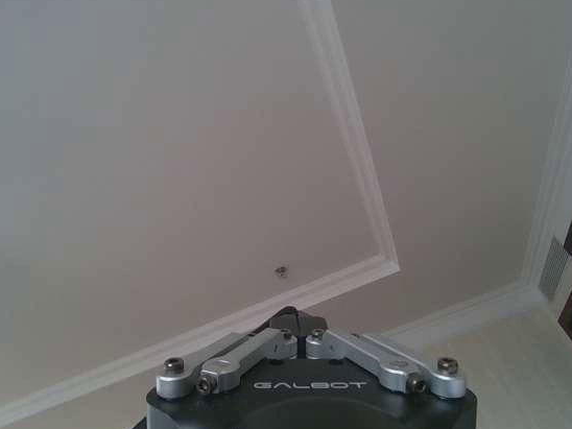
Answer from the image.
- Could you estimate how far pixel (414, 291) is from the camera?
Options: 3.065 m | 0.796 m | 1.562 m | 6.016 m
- 3.065 m
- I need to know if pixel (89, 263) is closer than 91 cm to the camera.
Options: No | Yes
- No
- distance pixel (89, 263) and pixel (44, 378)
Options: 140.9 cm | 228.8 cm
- 140.9 cm
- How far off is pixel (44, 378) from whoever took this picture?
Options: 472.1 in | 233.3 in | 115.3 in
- 115.3 in
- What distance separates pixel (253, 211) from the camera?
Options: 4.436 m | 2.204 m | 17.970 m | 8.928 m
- 2.204 m
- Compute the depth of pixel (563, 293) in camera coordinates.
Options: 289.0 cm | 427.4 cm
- 289.0 cm
